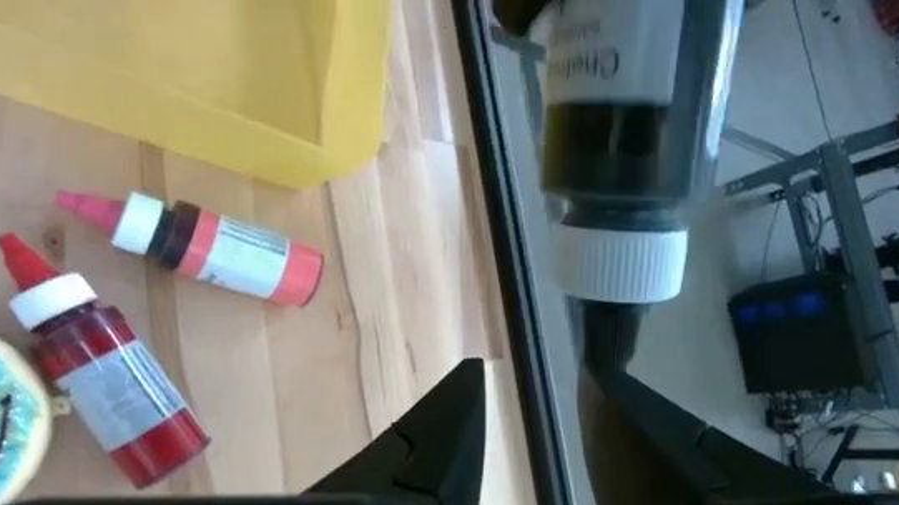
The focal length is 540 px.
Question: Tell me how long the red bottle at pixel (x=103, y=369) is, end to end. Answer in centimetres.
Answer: approx. 12.1 centimetres

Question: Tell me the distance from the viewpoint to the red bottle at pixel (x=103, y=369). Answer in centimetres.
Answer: approx. 22.3 centimetres

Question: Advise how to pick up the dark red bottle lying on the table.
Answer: Grip it gently around its body.

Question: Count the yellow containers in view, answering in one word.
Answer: One

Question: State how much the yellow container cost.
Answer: Can't tell from the photo.

